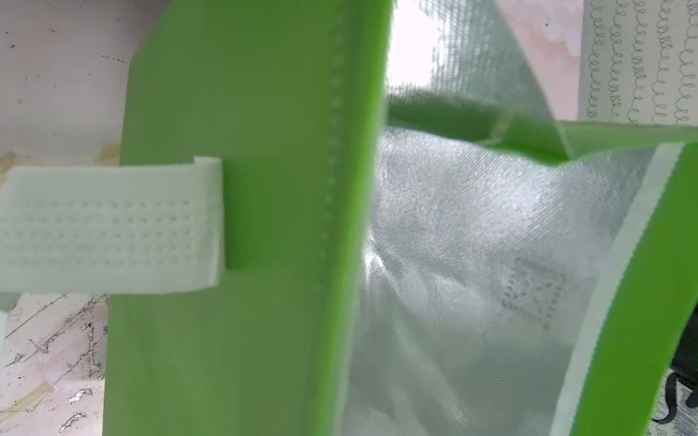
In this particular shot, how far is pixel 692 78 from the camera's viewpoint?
677 mm

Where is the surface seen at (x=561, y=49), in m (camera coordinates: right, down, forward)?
(0.276, -0.208, 0.678)

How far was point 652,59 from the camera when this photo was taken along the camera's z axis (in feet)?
2.35

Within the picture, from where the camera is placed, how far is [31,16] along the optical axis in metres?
0.29

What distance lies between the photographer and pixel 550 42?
2.176ft

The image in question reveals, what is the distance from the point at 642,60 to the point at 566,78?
0.406ft

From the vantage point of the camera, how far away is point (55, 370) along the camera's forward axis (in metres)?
0.29

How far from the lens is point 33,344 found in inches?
11.26

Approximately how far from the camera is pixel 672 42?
70.0cm

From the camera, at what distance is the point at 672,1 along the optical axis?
2.312 feet

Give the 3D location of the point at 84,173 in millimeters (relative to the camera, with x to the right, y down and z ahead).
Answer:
(-51, -8, 79)

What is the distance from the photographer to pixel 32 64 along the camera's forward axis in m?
0.29

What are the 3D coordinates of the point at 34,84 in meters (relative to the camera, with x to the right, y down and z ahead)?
(-0.226, -0.091, 0.293)
